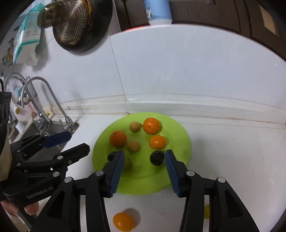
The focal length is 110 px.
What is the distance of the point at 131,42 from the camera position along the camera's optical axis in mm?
212

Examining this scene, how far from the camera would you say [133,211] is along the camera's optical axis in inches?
5.84

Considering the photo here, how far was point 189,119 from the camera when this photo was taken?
0.295m

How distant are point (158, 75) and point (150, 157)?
0.197 m

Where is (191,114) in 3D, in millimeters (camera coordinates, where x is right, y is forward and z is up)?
(136, 296, 25)

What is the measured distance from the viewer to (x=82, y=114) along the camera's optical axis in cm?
41.9

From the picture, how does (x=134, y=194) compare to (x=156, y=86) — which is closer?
(x=134, y=194)

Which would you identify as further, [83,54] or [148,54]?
[83,54]

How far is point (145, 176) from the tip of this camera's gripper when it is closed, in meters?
0.091

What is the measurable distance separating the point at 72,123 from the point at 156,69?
1.151ft

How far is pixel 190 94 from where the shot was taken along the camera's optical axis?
0.899 ft

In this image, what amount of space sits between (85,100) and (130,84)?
0.206 m

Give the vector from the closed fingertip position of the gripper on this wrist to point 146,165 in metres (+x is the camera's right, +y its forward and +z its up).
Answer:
(0.004, 0.084, -0.050)

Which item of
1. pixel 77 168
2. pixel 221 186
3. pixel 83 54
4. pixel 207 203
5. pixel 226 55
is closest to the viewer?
pixel 221 186

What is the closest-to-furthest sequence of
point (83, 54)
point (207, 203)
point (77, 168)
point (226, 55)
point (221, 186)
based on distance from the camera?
point (221, 186)
point (207, 203)
point (226, 55)
point (77, 168)
point (83, 54)

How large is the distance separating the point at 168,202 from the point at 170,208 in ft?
0.041

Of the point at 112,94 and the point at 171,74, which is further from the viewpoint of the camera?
the point at 112,94

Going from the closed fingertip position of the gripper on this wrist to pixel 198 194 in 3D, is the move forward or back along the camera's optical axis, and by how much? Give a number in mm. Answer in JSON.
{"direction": "back", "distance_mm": 78}

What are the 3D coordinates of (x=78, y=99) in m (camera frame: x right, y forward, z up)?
(-0.272, 0.391, 0.096)

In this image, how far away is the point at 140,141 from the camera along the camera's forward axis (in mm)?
260

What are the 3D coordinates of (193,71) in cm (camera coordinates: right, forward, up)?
(11.9, 22.8, 12.4)

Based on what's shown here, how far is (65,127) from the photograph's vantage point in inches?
13.02

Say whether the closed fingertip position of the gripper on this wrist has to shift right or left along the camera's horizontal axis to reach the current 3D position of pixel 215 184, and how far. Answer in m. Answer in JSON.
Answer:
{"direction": "right", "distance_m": 0.051}

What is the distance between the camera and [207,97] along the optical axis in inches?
10.31

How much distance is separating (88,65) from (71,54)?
0.083 m

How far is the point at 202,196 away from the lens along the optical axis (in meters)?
0.050

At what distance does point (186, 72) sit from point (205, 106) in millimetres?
107
